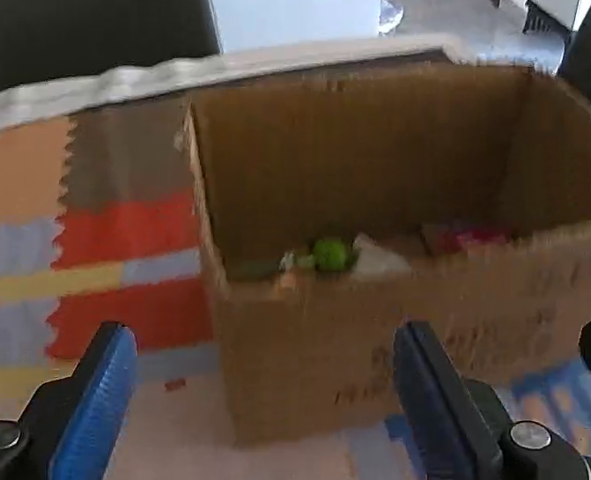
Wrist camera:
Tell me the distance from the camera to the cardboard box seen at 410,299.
~21.6 cm
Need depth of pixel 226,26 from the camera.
~138.6 cm
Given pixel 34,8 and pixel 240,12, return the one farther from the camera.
pixel 240,12
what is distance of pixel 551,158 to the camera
~33.2 cm
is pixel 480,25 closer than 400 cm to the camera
yep
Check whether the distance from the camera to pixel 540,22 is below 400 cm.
yep
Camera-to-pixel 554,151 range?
~32.7 cm
